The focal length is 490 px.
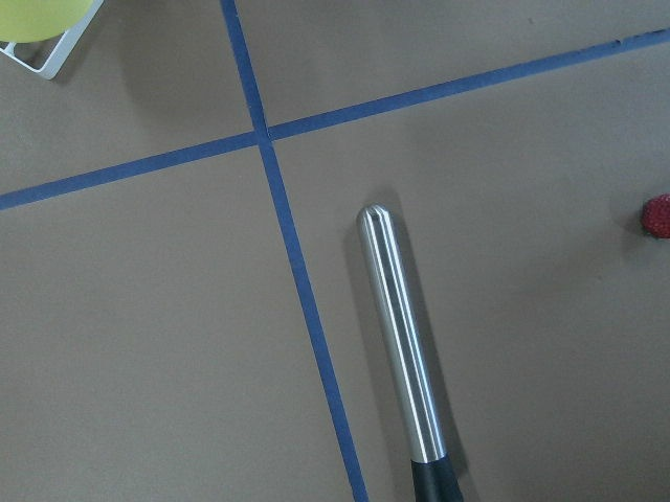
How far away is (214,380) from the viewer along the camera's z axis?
33.4cm

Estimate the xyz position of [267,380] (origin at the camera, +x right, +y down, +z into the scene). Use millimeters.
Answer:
(-47, 87, 336)

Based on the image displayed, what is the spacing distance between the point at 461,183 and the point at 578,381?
0.541 feet

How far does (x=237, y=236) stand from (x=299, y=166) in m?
0.065

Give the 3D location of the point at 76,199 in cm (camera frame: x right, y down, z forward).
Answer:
(-17.5, -3.7, 32.9)

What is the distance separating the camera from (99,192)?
32.9 cm

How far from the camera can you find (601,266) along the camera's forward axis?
0.349m

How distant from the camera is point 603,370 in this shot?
1.145 feet

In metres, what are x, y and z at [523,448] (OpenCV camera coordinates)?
(0.134, 0.138, 0.346)

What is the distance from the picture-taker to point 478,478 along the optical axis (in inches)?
13.56

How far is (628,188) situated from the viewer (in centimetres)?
35.0

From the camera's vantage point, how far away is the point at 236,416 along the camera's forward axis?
13.19 inches

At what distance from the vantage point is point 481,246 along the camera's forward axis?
1.129 feet

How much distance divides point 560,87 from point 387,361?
0.230 m

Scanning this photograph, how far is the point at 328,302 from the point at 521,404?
0.511 ft

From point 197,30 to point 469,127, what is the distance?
19.9 cm

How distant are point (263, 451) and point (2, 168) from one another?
0.855ft

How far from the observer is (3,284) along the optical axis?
326mm
